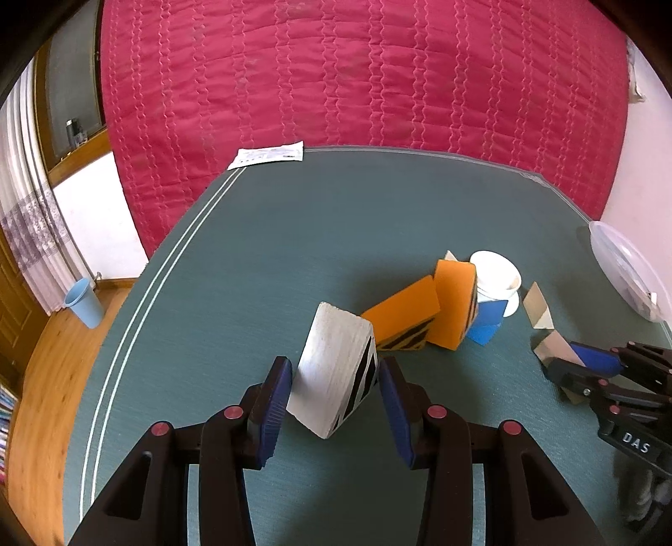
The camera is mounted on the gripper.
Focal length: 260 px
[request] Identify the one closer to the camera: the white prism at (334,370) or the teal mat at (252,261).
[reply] white prism
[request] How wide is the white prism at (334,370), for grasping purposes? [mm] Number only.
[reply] 37
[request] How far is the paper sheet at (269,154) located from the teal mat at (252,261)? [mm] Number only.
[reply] 332
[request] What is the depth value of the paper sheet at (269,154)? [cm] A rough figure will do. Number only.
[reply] 45
